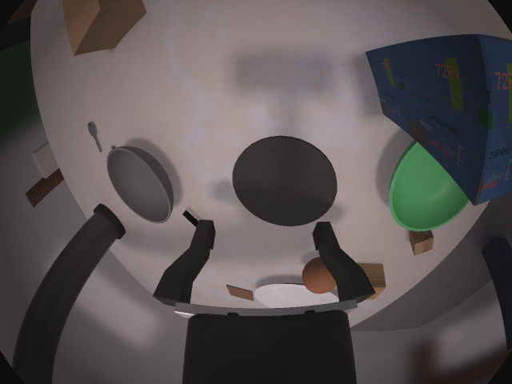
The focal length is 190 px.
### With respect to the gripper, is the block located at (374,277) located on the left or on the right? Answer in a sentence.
The side of the gripper that the block located at (374,277) is on is the right.

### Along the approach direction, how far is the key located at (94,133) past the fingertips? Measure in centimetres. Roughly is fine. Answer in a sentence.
The gripper's remaining advance to be level with the key located at (94,133) is 11 cm.

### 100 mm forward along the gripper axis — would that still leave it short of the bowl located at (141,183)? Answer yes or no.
no

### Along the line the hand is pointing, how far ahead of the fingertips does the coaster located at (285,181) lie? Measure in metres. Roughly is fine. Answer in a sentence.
To be level with the coaster located at (285,181), the gripper must still advance 0.04 m.

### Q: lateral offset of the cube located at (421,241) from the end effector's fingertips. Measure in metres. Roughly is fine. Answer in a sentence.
The TCP must translate sideways to align with the cube located at (421,241), by 0.15 m right.

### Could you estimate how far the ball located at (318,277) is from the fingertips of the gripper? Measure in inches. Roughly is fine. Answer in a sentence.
Measured from the fingertips, the ball located at (318,277) is 4 in away.

